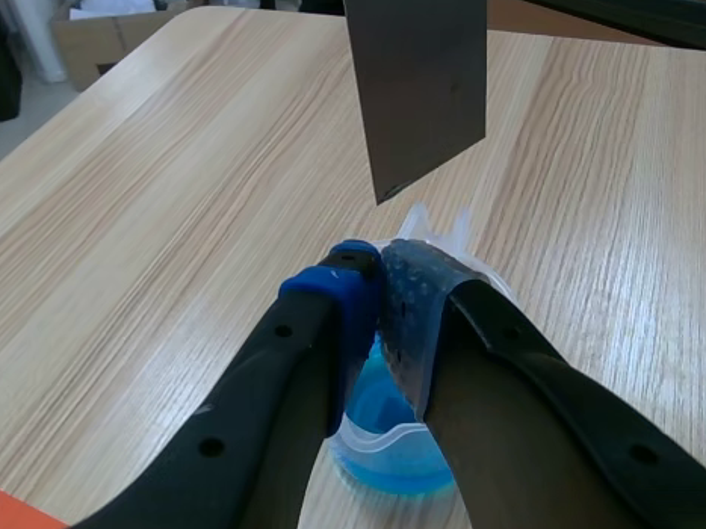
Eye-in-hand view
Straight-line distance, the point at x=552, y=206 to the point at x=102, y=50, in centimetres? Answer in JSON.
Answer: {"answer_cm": 219.9}
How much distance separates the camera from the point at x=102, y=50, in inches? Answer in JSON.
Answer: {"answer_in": 85.7}
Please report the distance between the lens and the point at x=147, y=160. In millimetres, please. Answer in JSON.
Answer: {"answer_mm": 480}
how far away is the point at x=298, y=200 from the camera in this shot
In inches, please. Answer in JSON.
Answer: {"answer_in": 17.1}
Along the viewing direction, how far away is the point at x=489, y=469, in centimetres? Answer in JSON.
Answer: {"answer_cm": 9.3}
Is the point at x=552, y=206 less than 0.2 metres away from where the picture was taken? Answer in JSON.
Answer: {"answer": false}
